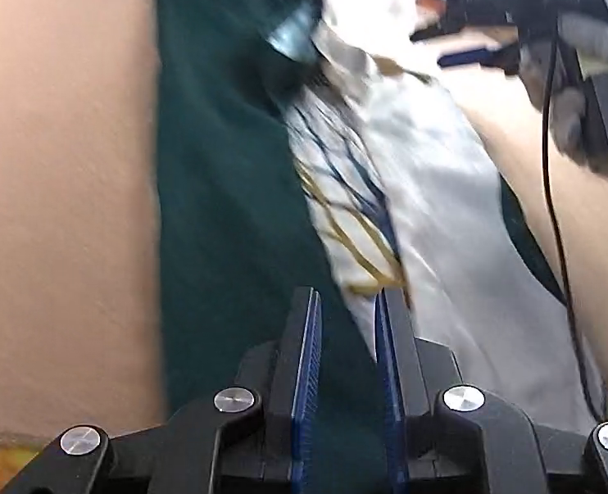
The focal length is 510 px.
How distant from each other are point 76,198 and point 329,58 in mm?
215

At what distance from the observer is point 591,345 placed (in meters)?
0.291

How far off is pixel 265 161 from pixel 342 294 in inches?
3.50

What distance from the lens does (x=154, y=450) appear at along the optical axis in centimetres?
7.4

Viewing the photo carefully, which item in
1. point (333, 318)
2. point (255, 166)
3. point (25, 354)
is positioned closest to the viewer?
point (25, 354)

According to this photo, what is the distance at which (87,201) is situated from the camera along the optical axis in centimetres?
23.2

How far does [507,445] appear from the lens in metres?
0.076

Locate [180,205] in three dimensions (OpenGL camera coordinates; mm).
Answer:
(-61, 20, -244)

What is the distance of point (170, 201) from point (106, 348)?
8.4 cm

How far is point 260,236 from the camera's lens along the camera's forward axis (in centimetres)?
24.7

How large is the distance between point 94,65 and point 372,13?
0.298 metres

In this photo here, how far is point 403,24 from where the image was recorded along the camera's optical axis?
18.84 inches

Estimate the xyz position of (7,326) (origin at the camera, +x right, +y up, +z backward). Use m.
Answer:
(-0.121, -0.036, -0.180)

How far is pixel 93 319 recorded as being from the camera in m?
0.199

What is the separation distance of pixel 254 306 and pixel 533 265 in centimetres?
19.5

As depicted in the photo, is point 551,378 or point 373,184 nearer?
point 551,378

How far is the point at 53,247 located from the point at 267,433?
173mm

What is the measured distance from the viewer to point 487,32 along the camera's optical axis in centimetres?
39.1

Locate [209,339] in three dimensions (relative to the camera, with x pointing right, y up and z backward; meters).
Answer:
(-0.040, -0.039, -0.207)

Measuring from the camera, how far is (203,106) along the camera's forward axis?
11.55 inches

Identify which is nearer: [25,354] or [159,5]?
[25,354]

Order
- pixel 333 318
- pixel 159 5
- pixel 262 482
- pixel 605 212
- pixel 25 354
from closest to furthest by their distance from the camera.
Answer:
pixel 262 482
pixel 25 354
pixel 333 318
pixel 159 5
pixel 605 212
